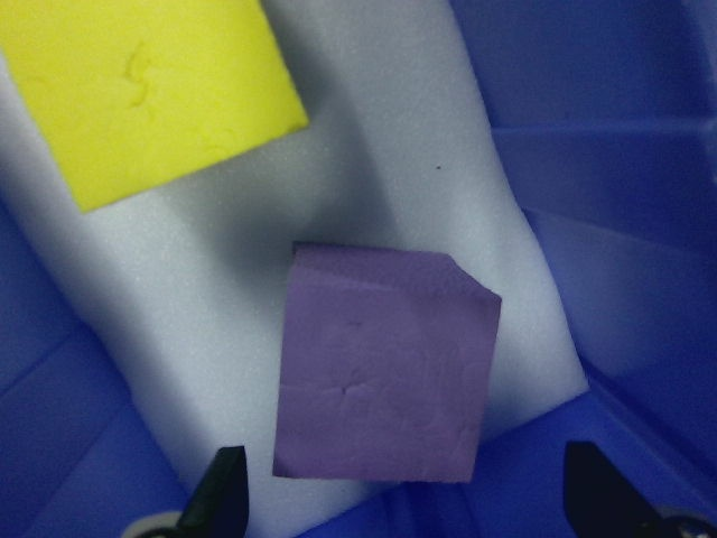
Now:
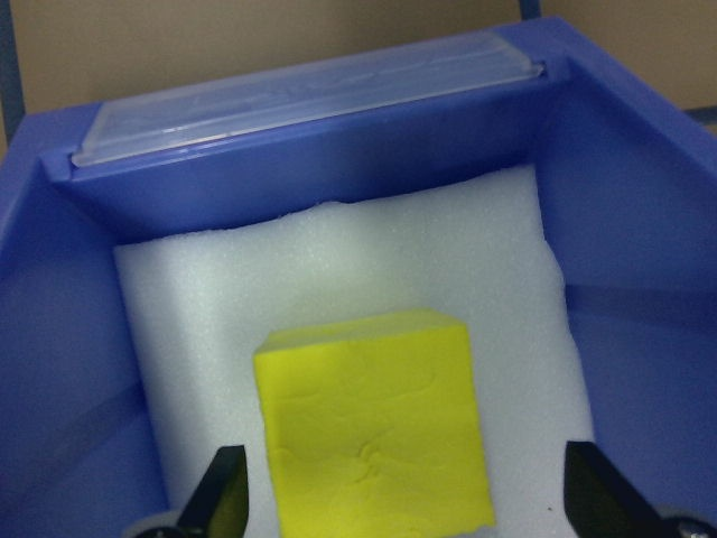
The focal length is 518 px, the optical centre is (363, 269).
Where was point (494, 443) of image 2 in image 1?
[367, 114]
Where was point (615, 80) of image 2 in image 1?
out of view
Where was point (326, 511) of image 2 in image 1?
[110, 144]
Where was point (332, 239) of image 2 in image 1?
out of view
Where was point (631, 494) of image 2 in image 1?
on the gripper
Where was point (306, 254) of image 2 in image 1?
out of view
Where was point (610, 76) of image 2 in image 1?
out of view
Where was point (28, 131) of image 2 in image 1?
out of view
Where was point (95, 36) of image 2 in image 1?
out of view
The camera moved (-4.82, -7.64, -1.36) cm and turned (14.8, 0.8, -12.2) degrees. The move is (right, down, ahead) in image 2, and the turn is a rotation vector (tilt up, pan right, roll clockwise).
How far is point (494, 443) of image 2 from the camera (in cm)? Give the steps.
In image 1: (367, 114)
Lens distortion: small
Corrected for the turn = (367, 114) rotated by (-14.8, -0.8, 12.2) degrees = (377, 255)
Disparity in y = 255 - 443 = -188 px
Pixels from centre = 255 - 269 = -14 px
Depth = (focal length · move down - pixels from centre · move ahead) / disparity = (518 · (-7.64) - (-14) · (-1.36)) / (-188) = (-3957.52 - 19.04) / (-188) = -3976.56 / (-188) = 21.2 cm
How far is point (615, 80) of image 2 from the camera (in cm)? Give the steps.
In image 1: out of view, so can't triangulate
Depth ≈ 16.0 cm
